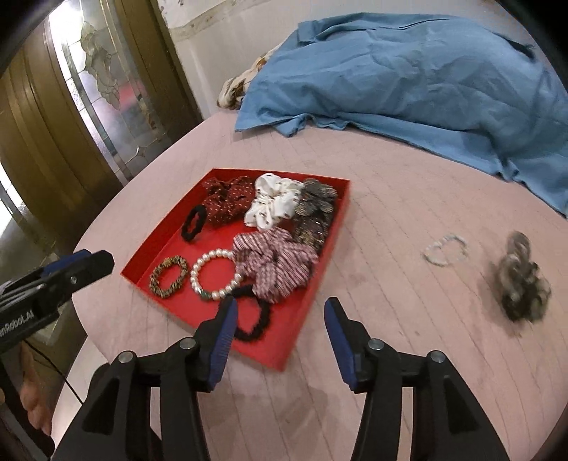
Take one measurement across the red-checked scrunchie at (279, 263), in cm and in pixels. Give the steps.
Real size ≈ 7.3 cm
Edge pixels: (251, 232), (297, 287)
Apparent size = √((297 − 251)² + (287 − 232)²) = 72 px
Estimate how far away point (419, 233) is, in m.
0.23
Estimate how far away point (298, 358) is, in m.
0.17
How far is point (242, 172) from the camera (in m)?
0.33
